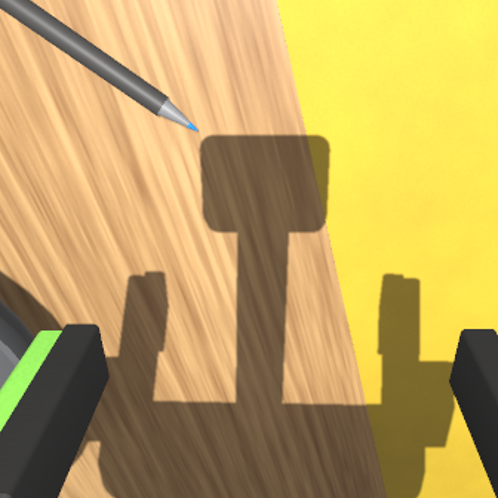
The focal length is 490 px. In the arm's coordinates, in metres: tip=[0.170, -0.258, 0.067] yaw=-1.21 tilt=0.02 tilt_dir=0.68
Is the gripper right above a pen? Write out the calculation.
Pen: pixel (58, 34)
Going straight down, the gripper lands at: (281, 201)
Gap right in the image ≈ -0.070 m
Gap up in the image ≈ 0.058 m
Image right, in the arm's axes = (cos(yaw), sin(yaw)) = (cos(-1.21), sin(-1.21)) = (0.353, -0.936)
Image up, in the arm's axes = (-sin(yaw), cos(yaw)) = (0.936, 0.353)
Move = gap right × image right + gap up × image up = -0.070 × (0.353, -0.936) + 0.058 × (0.936, 0.353) = (0.030, 0.086) m
New position = tip + move = (0.170, -0.258) + (0.030, 0.086) = (0.200, -0.172) m
Length of the move = √(0.030² + 0.086²) = 0.091 m
Lined up (within 0.02 m)? 0.091 ≥ 0.02, so no
